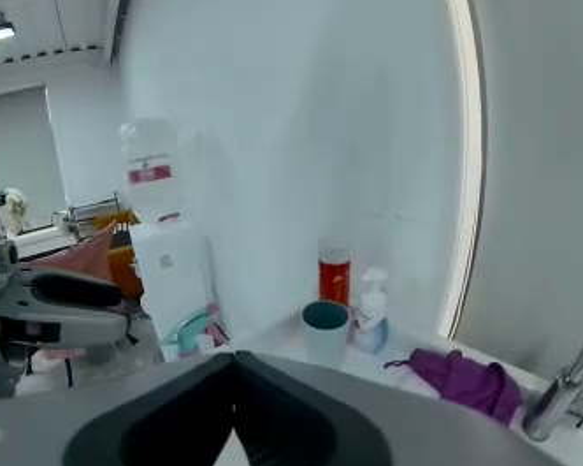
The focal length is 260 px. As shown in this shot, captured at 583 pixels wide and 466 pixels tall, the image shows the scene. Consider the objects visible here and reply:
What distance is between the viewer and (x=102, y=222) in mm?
2882

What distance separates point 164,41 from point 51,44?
9.097 ft

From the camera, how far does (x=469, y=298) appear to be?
0.524 metres

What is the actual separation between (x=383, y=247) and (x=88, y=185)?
4052 millimetres

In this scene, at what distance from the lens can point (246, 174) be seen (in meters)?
0.842

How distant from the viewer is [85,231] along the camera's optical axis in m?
3.011

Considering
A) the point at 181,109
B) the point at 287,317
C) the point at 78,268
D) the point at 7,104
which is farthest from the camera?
the point at 7,104

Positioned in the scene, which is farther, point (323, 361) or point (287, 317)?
point (287, 317)

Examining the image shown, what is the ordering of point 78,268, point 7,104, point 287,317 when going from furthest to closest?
point 7,104 > point 78,268 > point 287,317

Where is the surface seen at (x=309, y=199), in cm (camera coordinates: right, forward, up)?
(4.5, 64.4, 8.0)

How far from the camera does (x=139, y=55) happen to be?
1672 millimetres

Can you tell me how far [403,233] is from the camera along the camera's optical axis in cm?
47.4

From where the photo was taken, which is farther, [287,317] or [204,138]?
[204,138]

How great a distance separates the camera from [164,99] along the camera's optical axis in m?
1.372

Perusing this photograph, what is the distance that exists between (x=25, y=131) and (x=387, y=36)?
4.395 m

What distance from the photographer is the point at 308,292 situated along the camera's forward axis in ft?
2.421

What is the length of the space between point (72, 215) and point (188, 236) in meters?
3.168

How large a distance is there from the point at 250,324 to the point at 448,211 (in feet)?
3.088

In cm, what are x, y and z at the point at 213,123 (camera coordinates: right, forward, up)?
(-29.2, 94.5, 42.5)

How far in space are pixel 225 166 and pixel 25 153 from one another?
380.5 cm

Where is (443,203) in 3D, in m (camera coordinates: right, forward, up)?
(0.242, 0.408, 0.045)

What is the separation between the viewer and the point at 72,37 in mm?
2109

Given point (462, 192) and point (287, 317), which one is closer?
point (462, 192)
